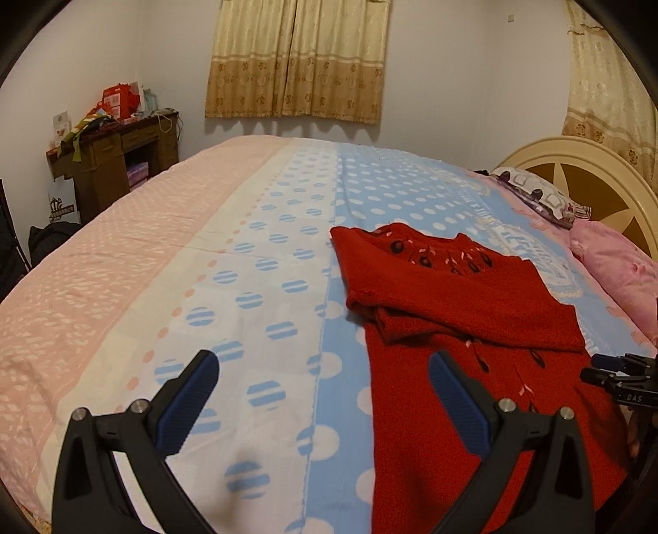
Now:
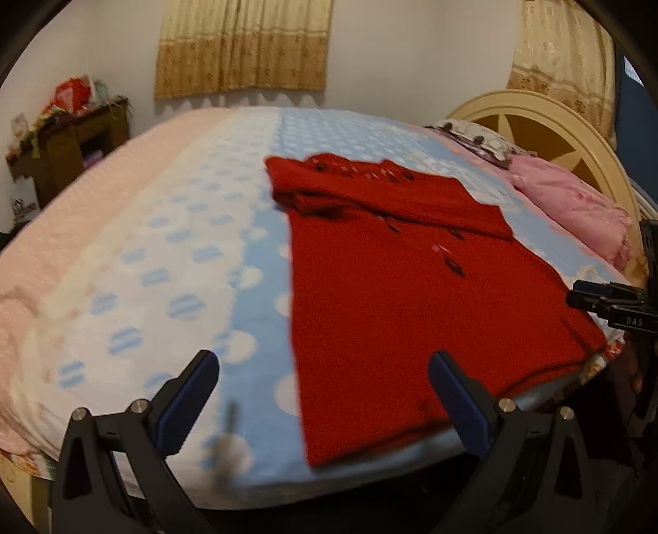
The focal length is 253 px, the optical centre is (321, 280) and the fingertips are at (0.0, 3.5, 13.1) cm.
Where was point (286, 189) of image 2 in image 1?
[366, 299]
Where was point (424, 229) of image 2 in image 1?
[509, 355]
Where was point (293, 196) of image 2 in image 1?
[373, 311]
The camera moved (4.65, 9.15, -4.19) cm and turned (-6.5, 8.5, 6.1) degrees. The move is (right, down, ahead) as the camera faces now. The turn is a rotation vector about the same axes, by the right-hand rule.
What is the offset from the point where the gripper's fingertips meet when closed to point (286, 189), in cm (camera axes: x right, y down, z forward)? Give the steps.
Match in image 1: (366, 299)
Lens distortion: too large to triangulate
Depth: about 26.5 cm
Right of the camera: about -3.9 cm
Down from the camera: about -10.2 cm
Offset = (right, down, depth) - fingertips = (-3.9, -10.2, 26.5) - (0.0, 3.5, 13.1) = (-3.9, -13.7, 13.4) cm
If I closed now, would that point be between the fingertips? no
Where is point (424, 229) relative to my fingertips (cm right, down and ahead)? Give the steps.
Match in image 1: (509, 355)
Lens distortion: too large to triangulate
Depth: about 26.2 cm
Right of the camera: about 11.4 cm
Down from the camera: about -5.8 cm
Offset = (right, down, depth) - fingertips = (11.4, -5.8, 26.2) - (0.0, 3.5, 13.1) = (11.4, -9.3, 13.1) cm
If I closed now, would that point be between the fingertips? no
